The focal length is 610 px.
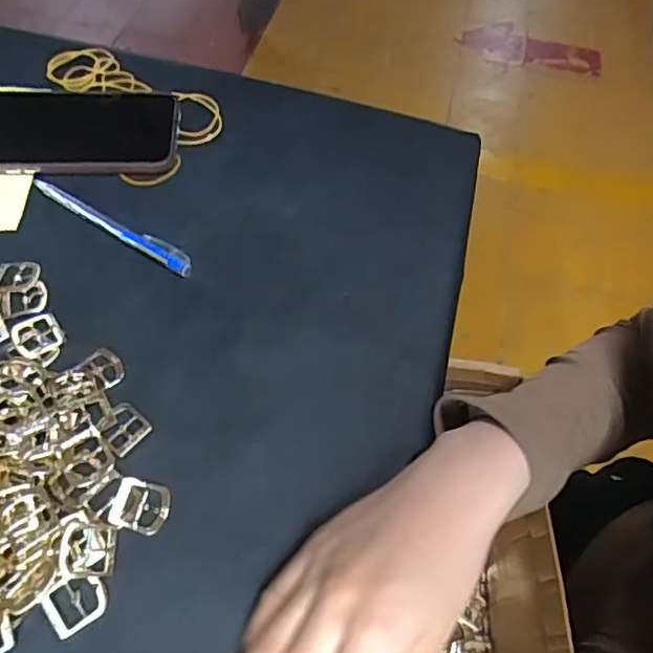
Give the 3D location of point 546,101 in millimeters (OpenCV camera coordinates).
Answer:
(624, -639, 1723)

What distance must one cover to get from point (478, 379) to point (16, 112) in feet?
1.33

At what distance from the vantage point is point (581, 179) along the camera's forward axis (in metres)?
1.57

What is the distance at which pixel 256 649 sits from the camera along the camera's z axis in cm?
27.9

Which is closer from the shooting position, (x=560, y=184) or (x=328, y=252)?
(x=328, y=252)

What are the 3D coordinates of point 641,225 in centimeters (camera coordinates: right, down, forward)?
(75.2, -24.0, 146.0)

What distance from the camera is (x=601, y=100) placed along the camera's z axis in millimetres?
1739

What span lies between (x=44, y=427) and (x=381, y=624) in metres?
0.20

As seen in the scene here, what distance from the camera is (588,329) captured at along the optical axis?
4.134ft

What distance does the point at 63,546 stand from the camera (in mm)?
300

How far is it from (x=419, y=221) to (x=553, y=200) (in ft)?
3.91

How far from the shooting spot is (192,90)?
0.48 m

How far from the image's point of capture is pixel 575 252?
4.572 ft

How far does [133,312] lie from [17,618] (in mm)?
177

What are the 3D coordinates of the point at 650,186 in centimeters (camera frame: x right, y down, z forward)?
(82.4, -35.8, 155.6)

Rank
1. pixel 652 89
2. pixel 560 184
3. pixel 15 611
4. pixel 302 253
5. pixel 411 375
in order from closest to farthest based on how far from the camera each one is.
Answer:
pixel 15 611 < pixel 411 375 < pixel 302 253 < pixel 560 184 < pixel 652 89

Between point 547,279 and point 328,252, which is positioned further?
point 547,279

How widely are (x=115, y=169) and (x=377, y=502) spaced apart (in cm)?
29.9

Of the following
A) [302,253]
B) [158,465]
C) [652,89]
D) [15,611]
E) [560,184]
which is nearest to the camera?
[15,611]

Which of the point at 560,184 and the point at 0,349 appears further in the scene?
the point at 560,184

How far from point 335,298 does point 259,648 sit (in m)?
0.21

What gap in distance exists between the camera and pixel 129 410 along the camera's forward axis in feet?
1.14

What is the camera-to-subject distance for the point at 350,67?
1787 mm
